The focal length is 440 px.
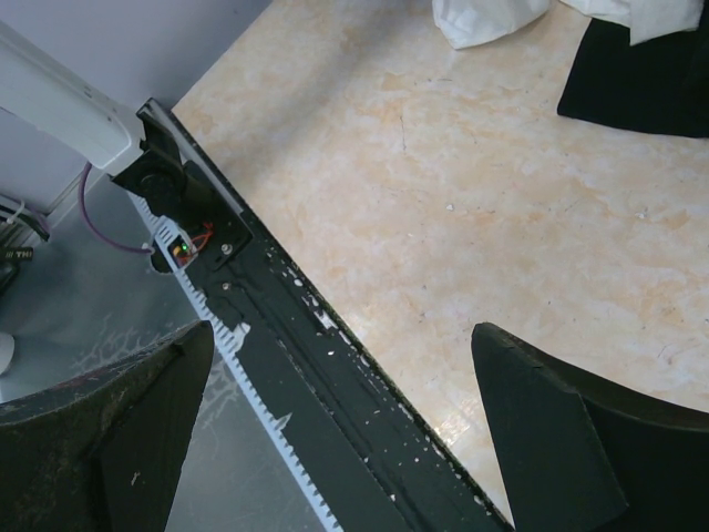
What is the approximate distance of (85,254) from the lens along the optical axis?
2.258 feet

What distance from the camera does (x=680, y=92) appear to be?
0.39 m

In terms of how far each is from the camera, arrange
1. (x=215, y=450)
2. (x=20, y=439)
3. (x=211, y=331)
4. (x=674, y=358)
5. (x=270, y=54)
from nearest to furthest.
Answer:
(x=20, y=439) → (x=211, y=331) → (x=674, y=358) → (x=215, y=450) → (x=270, y=54)

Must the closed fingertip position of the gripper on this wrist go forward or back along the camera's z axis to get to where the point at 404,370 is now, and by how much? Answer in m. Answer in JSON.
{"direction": "forward", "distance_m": 0.271}

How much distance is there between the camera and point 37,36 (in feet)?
2.05

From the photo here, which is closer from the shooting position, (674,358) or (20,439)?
(20,439)

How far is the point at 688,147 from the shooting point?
0.38 metres

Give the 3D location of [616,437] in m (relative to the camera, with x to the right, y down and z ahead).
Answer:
(0.043, 0.028, 0.071)

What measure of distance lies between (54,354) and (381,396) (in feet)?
1.69

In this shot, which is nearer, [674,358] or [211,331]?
[211,331]

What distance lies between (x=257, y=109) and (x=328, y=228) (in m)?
0.25

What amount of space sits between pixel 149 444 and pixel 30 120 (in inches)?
16.40

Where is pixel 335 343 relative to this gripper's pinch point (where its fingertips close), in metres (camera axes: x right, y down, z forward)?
(-0.017, 0.057, 0.310)

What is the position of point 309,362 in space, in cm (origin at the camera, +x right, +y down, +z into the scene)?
(-4.8, 9.9, 46.2)

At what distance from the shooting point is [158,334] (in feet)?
1.84

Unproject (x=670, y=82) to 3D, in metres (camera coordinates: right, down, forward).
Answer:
(0.290, -0.171, 0.393)

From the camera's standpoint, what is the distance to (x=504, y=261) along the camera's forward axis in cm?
41.6

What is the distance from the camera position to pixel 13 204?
28.62 inches

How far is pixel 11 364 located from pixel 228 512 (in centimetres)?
47.5

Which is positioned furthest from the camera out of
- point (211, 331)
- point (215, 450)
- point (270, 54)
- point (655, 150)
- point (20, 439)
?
point (270, 54)

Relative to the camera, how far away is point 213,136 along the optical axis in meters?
0.66

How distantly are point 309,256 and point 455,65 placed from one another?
0.946ft

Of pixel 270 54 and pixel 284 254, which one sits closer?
pixel 284 254

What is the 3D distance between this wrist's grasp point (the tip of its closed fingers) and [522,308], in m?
0.29

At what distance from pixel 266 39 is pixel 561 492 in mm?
755

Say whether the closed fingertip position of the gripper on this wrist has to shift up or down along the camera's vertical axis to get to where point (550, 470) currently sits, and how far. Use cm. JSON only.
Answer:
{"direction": "down", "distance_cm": 2.4}

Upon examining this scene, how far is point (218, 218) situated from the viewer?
0.58 meters
